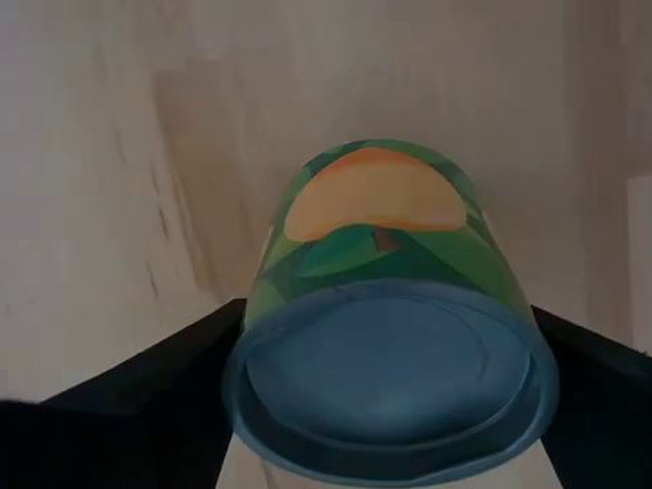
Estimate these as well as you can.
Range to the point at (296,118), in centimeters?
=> 13.7 cm
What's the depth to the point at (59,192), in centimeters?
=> 15.2 cm
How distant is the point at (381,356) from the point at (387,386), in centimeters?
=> 0.7 cm
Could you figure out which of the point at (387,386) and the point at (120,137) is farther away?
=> the point at (120,137)
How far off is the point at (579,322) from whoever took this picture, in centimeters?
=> 14.2 cm
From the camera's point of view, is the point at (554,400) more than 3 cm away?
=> yes
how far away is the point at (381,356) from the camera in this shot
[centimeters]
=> 8.4 cm
